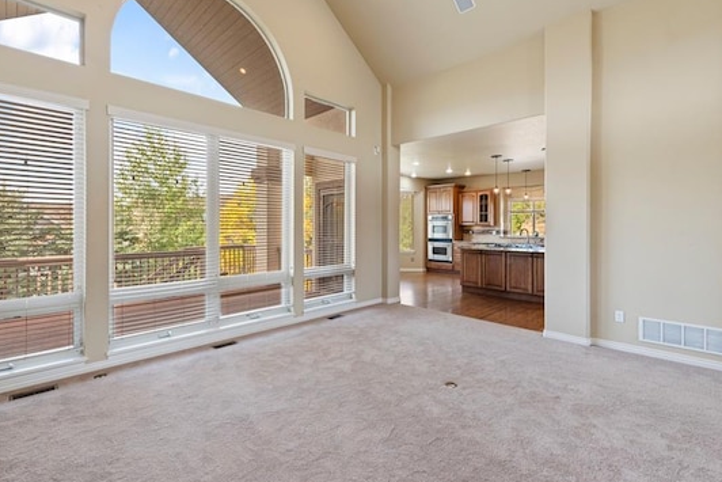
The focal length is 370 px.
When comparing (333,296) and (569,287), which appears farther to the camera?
(333,296)

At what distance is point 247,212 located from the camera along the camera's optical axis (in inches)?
168

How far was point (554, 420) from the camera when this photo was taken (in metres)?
2.52

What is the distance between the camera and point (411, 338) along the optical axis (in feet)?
13.9

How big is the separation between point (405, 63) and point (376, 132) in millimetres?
1095

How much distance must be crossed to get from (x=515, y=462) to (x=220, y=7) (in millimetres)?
4994

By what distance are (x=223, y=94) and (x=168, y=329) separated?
8.51ft

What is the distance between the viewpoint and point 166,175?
356cm

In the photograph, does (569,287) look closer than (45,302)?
No

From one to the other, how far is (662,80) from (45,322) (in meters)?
6.03

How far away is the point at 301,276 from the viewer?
4845 millimetres

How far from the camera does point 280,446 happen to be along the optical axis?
2150mm

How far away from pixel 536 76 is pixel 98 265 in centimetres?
513

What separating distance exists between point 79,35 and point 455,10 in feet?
13.2

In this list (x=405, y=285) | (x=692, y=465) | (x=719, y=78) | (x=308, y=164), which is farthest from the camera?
(x=405, y=285)

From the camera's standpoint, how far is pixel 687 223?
3645 mm

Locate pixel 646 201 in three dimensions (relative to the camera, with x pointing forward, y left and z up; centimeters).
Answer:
(384, -285, 41)

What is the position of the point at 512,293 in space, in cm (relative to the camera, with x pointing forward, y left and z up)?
(688, -272, -94)

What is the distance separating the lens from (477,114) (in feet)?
16.6

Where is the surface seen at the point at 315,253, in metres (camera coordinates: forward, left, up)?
(5.12, 0.65, -0.16)

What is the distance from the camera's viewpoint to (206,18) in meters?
3.99

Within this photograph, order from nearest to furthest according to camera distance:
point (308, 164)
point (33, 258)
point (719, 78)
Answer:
1. point (33, 258)
2. point (719, 78)
3. point (308, 164)
